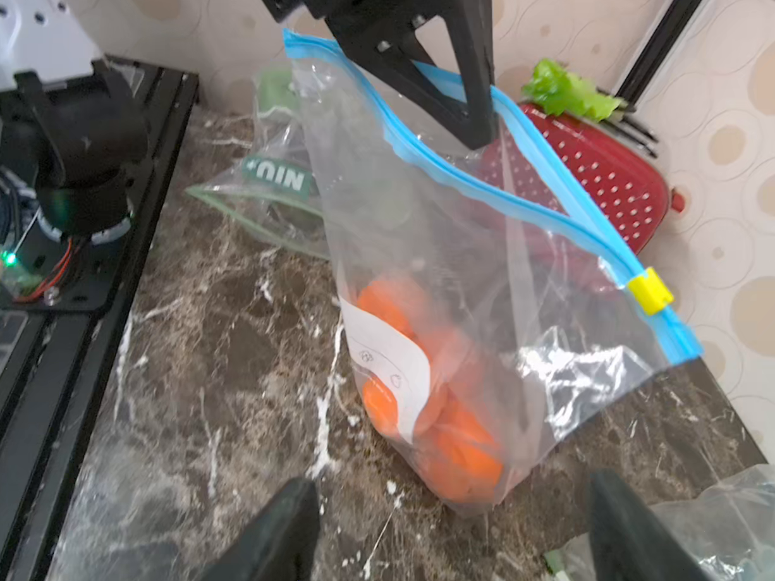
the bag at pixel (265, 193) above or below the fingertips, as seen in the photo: above
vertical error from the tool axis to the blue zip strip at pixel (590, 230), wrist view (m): up 0.011
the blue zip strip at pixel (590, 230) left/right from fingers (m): right 0.060
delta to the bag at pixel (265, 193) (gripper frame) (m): left 0.189, down 0.052, forward 0.340
